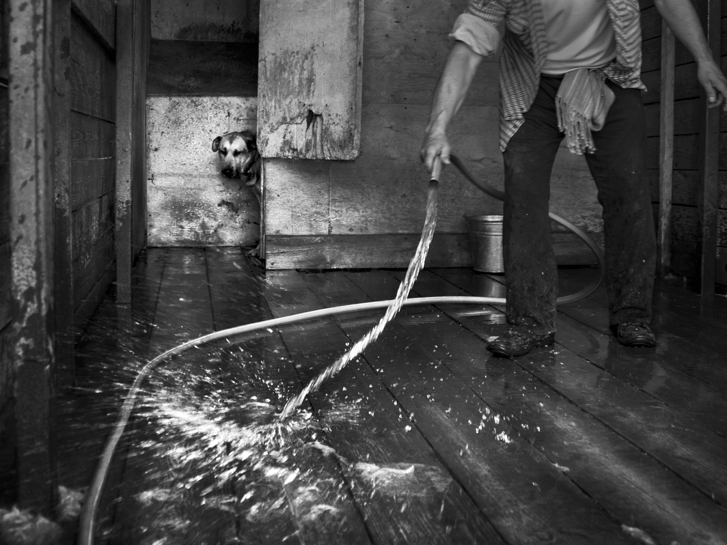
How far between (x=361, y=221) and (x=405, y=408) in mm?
2489

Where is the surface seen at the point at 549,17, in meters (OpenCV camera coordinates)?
(0.57, -0.79, 2.43)

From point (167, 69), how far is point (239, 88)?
20.1 inches

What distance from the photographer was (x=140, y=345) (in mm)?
2575

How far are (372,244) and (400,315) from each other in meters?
1.30

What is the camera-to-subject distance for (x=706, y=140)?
363 centimetres

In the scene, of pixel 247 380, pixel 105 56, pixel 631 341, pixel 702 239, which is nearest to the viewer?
pixel 247 380

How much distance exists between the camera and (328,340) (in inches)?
109

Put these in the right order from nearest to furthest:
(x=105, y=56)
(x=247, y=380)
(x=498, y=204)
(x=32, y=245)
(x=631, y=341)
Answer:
(x=32, y=245) → (x=247, y=380) → (x=631, y=341) → (x=105, y=56) → (x=498, y=204)

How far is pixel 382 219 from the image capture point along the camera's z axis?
4451mm

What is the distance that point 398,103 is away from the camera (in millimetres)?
4358

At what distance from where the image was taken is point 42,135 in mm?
1271

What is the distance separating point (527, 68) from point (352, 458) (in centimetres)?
145

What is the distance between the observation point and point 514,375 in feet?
7.72

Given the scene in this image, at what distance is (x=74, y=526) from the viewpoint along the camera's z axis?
1.33 metres

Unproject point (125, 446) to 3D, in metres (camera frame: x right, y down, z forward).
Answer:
(-0.51, 0.38, 1.69)

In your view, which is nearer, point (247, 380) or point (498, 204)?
point (247, 380)

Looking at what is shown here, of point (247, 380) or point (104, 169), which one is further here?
point (104, 169)

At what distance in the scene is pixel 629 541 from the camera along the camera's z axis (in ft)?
4.40

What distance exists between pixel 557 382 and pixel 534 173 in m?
0.69

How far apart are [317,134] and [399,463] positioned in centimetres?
262

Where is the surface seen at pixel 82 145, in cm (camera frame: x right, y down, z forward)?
(-95, -43, 265)
